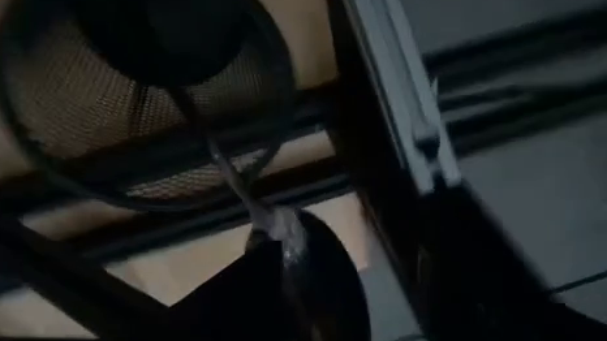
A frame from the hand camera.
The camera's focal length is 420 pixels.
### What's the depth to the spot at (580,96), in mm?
280 mm

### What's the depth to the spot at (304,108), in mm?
248 mm

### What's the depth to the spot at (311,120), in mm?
250 mm

